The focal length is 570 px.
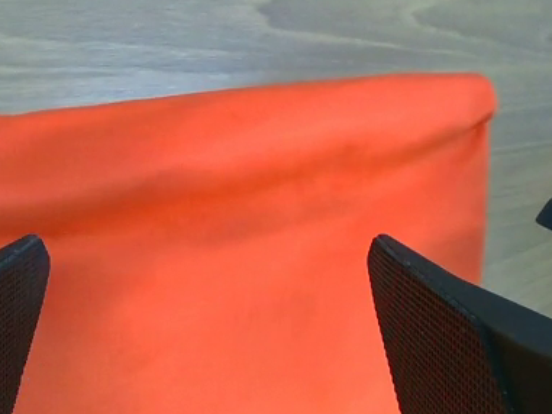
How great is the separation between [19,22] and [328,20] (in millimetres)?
157

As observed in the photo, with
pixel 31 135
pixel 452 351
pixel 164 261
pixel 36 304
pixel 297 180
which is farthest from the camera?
pixel 297 180

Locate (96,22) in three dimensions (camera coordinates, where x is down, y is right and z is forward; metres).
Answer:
(-0.078, -0.076, 0.231)

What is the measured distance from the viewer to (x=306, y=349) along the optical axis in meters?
0.27

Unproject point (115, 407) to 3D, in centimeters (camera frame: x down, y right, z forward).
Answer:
(7.5, -6.1, 21.3)

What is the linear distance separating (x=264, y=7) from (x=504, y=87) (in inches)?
7.46

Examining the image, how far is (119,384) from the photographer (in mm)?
214

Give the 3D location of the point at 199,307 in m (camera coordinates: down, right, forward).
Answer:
(0.041, -0.032, 0.236)

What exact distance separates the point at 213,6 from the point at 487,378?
0.22 meters

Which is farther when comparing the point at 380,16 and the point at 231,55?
the point at 380,16

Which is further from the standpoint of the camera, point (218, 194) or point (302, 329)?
point (302, 329)

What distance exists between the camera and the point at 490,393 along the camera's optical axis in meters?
0.09

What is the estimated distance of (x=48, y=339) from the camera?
197 mm

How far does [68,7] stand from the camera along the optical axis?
22.4 cm

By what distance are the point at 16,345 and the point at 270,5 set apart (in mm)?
210

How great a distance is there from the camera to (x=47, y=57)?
22.0 centimetres

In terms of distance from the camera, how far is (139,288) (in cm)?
21.8

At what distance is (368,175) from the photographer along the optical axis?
0.28 m

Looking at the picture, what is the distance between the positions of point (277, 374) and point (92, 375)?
0.282ft

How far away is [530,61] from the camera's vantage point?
1.306 feet

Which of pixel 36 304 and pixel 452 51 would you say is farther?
pixel 452 51

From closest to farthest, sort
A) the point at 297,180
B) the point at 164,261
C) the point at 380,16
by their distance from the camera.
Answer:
the point at 164,261
the point at 297,180
the point at 380,16
